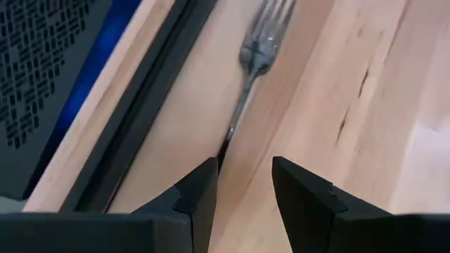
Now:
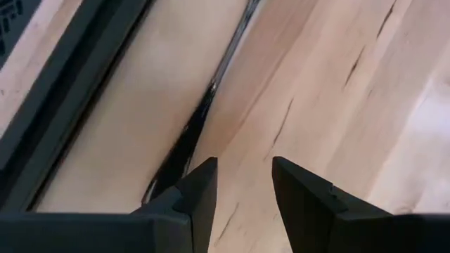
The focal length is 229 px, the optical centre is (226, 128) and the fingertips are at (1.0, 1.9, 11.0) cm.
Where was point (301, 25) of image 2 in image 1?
[289, 99]
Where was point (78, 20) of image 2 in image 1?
[113, 118]
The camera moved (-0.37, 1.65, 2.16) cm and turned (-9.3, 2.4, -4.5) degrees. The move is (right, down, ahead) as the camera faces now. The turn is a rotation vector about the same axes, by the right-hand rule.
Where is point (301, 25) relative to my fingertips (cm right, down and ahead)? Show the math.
Same point in image 1: (289, 99)
Lens distortion: small
Corrected for the turn = (289, 99) rotated by (9.3, -2.4, 4.5) degrees = (284, 66)
Shift in y = 66 - 25 = 41 px
Pixels from centre = 66 - 128 = -62 px
Depth = (focal length * move down - pixels from centre * move ahead) / shift = (229 * 1.65 - (-62) * 2.16) / 41 = (377.85 - (-133.92)) / 41 = 511.77 / 41 = 12.5 cm
Right of the camera = (x - centre x) * depth / focal length = (301 - 226) * 12.5 / 229 = 4.1 cm
Down from the camera = (y - centre y) * depth / focal length = (25 - 128) * 12.5 / 229 = -5.6 cm
Offset = (right, down, depth) - fingertips = (4.1, -5.6, 12.5) - (1.0, 1.9, 11.0) = (3.1, -7.5, 1.5) cm
Would the fingertips close on that exact spot? no
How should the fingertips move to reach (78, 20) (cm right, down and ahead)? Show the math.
Same point in image 1: (113, 118)
Lens distortion: small
Corrected for the turn = (113, 118) rotated by (9.3, -2.4, 4.5) degrees = (101, 70)
Shift in y = 70 - 20 = 50 px
Pixels from centre = 70 - 128 = -58 px
Depth = (focal length * move down - pixels from centre * move ahead) / shift = (229 * 1.65 - (-58) * 2.16) / 50 = (377.85 - (-125.28)) / 50 = 503.13 / 50 = 10.1 cm
Right of the camera ≈ -6.7 cm
Down from the camera ≈ -4.9 cm
Offset = (right, down, depth) - fingertips = (-6.7, -4.9, 10.1) - (1.0, 1.9, 11.0) = (-7.7, -6.8, -0.9) cm
Would the fingertips close on that exact spot? no
